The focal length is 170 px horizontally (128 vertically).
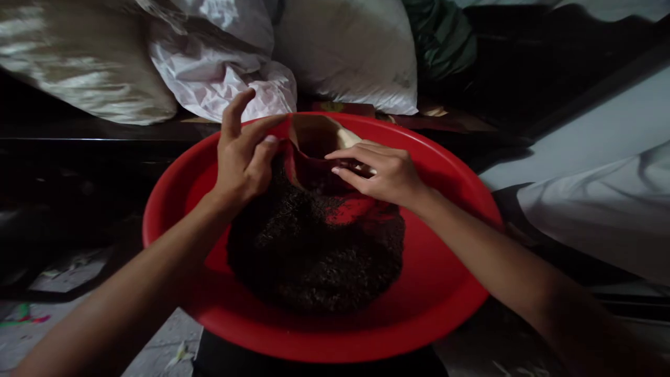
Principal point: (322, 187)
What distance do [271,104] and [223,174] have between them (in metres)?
0.46

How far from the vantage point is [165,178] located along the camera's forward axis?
0.30 metres

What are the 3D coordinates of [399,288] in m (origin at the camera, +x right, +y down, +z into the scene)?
(0.131, 0.229, 0.281)

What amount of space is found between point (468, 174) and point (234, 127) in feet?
1.52

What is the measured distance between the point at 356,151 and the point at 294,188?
13.59 inches

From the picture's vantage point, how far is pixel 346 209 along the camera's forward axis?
511 millimetres

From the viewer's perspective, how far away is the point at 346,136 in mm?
266

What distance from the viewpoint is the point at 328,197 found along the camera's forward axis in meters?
0.53

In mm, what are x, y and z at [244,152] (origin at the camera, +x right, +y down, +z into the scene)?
(-85, -50, 178)

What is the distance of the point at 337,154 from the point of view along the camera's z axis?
205 millimetres

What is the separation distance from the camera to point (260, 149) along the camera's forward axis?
0.18 meters

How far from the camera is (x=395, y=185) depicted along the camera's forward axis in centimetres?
19.8

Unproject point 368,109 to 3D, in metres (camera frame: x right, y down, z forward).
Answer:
(0.194, -0.435, 0.694)

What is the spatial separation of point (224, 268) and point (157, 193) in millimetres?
208

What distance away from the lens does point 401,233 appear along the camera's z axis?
0.47 meters

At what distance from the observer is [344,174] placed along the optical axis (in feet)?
0.74

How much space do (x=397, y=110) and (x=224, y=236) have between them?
35.54 inches
